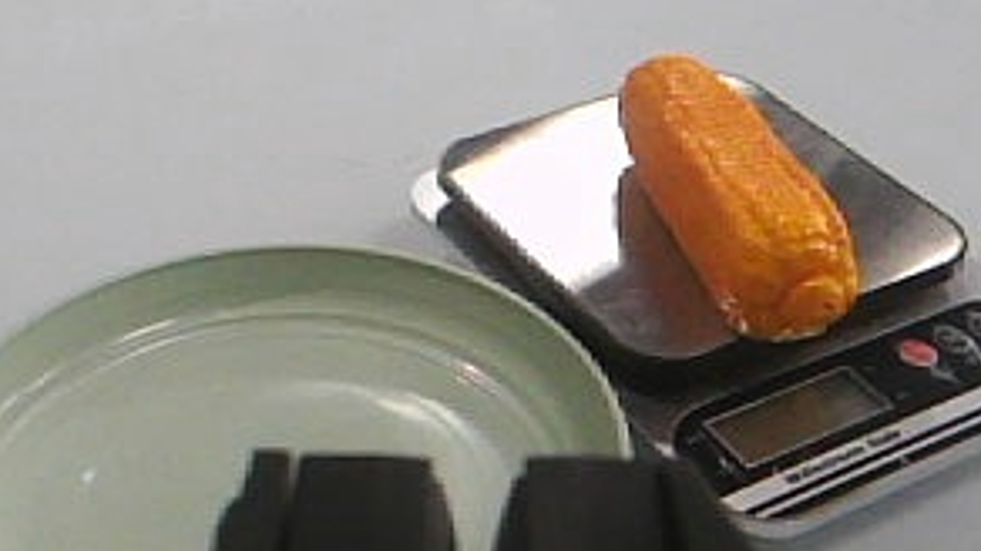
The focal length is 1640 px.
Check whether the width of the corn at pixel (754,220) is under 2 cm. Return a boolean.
false
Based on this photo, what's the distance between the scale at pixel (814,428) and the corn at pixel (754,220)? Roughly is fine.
6 cm
